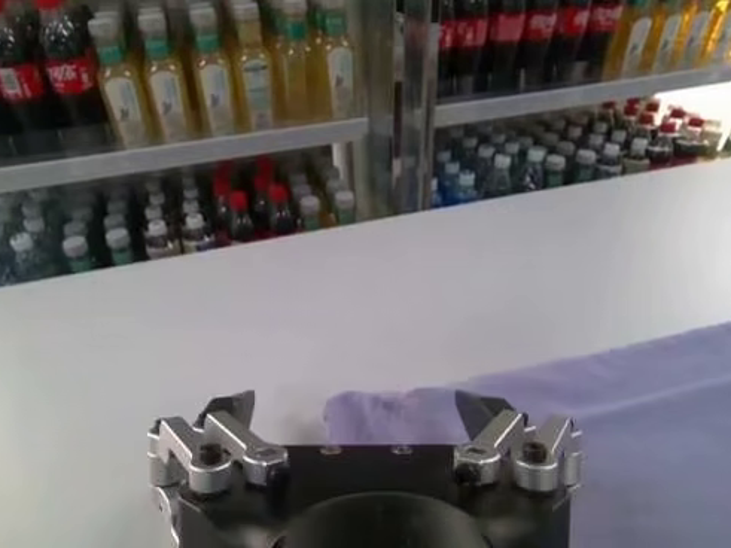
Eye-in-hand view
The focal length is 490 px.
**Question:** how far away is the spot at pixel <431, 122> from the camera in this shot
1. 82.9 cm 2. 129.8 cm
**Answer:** 1.

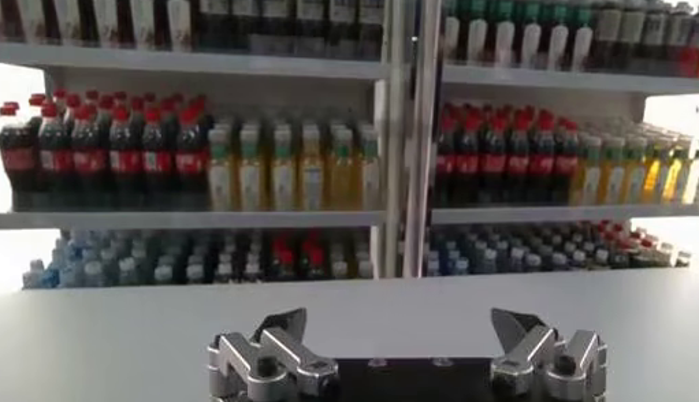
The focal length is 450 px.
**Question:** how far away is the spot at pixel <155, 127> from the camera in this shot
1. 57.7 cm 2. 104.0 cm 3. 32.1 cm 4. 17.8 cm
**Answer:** 2.

